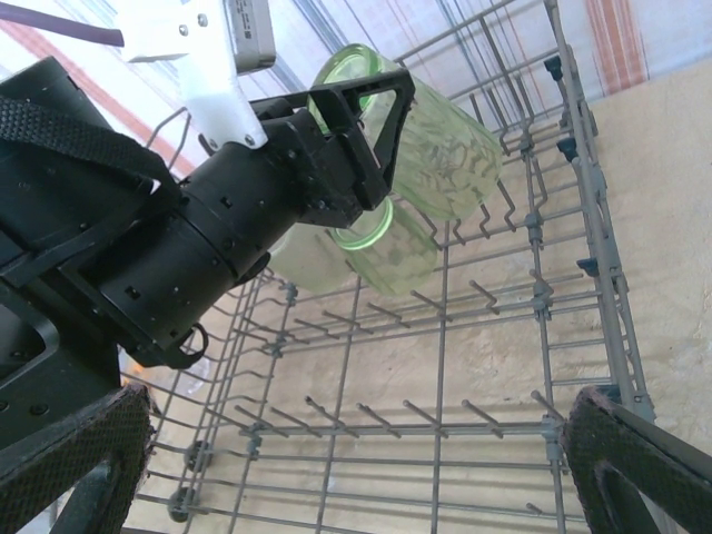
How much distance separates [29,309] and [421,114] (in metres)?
0.235

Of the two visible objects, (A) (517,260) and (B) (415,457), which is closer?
(B) (415,457)

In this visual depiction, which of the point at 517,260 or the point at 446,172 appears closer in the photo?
the point at 446,172

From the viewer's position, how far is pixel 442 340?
1.430 ft

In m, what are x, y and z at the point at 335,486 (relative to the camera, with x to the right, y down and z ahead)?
(-0.017, 0.215, 0.420)

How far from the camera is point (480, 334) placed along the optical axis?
416 mm

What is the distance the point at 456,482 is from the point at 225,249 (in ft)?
0.914

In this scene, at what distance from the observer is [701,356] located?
12.04 inches

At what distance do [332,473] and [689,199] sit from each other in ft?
1.337

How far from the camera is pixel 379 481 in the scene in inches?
15.62

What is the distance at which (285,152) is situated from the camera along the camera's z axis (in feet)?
0.710

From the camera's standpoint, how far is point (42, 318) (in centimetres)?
17.0

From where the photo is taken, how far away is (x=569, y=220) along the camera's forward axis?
427 mm

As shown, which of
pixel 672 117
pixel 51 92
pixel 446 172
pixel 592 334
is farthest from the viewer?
pixel 672 117

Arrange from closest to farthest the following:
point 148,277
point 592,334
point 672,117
point 148,277
point 592,334
point 672,117

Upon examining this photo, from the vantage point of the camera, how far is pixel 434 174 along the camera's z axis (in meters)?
0.307

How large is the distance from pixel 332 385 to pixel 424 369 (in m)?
0.116

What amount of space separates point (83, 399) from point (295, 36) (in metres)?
0.470

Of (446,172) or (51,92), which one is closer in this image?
(51,92)

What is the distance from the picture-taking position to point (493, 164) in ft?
1.040

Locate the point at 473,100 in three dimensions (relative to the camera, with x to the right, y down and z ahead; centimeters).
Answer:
(14.8, -20.2, 53.9)

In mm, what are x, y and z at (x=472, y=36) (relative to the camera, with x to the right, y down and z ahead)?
(132, -253, 483)
